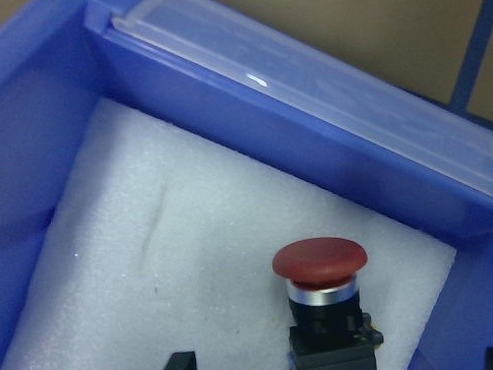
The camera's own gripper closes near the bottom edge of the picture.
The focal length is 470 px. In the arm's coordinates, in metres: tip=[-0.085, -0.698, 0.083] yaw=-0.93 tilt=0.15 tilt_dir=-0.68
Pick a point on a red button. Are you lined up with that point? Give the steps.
Red button: at (321, 262)
Going straight down, the gripper lands at: (323, 334)
Gap right in the picture ≈ 0.000 m
Gap up in the picture ≈ 0.030 m
Picture right, in the arm's axes = (cos(yaw), sin(yaw)) = (cos(-0.93), sin(-0.93)) = (0.598, -0.802)
Picture up, in the arm's axes = (-sin(yaw), cos(yaw)) = (0.802, 0.598)
Move = gap right · picture right + gap up · picture up = 0.000 · (0.598, -0.802) + 0.030 · (0.802, 0.598) = (0.024, 0.018) m
Target = tip + move = (-0.085, -0.698) + (0.024, 0.018) = (-0.061, -0.680) m
Length of the move = √(0.024² + 0.018²) = 0.030 m
Lined up (within 0.02 m)? 0.030 ≥ 0.02, so no
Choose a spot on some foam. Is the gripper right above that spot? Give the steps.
Foam: at (170, 226)
Going straight down, the gripper lands at: (323, 334)
Gap right in the picture ≈ -0.060 m
Gap up in the picture ≈ 0.042 m
Picture right, in the arm's axes = (cos(yaw), sin(yaw)) = (cos(-0.93), sin(-0.93)) = (0.598, -0.802)
Picture up, in the arm's axes = (-sin(yaw), cos(yaw)) = (0.802, 0.598)
Move = gap right · picture right + gap up · picture up = -0.060 · (0.598, -0.802) + 0.042 · (0.802, 0.598) = (-0.002, 0.073) m
Target = tip + move = (-0.085, -0.698) + (-0.002, 0.073) = (-0.087, -0.625) m
Length of the move = √((-0.002)² + 0.073²) = 0.073 m
Lined up (within 0.02 m)? 0.073 ≥ 0.02, so no
